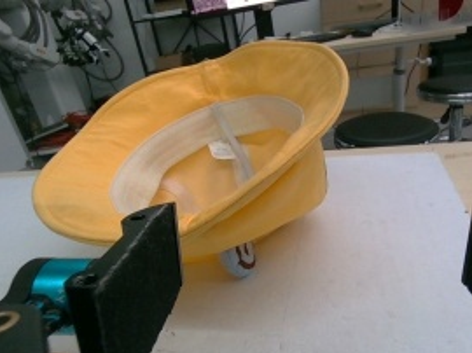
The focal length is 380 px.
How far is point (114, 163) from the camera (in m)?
0.280
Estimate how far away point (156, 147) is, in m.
0.311
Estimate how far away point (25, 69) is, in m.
2.536
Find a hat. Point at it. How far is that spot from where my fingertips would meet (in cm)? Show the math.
Where the fingertips would meet: pixel (313, 231), depth ≈ 11.2 cm
Hat: pixel (201, 142), depth ≈ 33.2 cm
Ahead = object depth − fingertip depth = 33.2 − 11.2 = 22.0 cm
Right of the fingertips ≈ -8.0 cm
Down from the fingertips ≈ -6.5 cm
Distance = √(ahead² + right² + down²) = √(22.0² + (-8.0)² + (-6.5)²) = 24.3 cm
